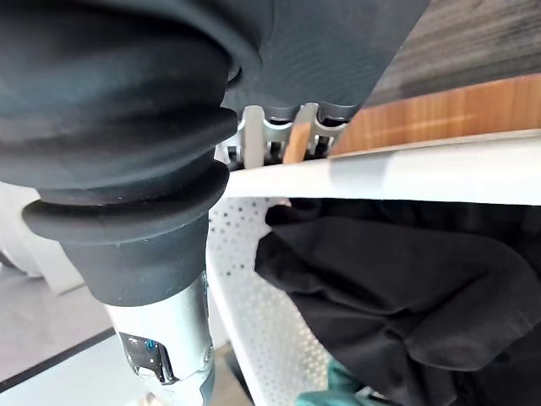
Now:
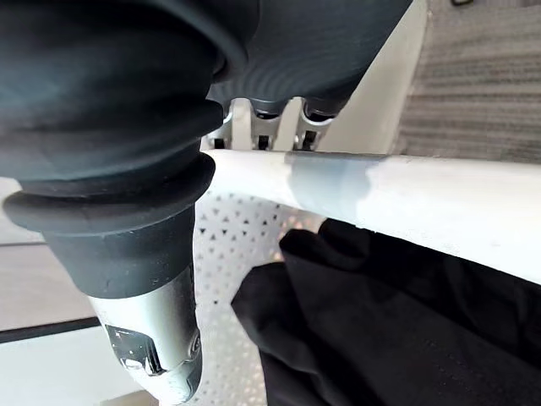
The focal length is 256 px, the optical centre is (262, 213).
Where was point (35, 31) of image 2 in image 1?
on the gripper
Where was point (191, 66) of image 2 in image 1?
on the gripper
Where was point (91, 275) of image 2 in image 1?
on the gripper
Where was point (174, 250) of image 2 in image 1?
on the gripper
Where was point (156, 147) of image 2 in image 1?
on the gripper
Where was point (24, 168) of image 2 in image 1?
on the gripper
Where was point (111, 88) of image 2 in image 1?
on the gripper
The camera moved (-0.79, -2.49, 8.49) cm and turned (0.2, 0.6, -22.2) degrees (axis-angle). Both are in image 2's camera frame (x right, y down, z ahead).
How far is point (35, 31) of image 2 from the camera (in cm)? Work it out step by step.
Match in image 1: it moves with the camera, so can't triangulate
Estimated depth: about 2.8 cm
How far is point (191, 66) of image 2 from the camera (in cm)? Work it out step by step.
Match in image 1: it moves with the camera, so can't triangulate
Estimated depth: about 4.3 cm
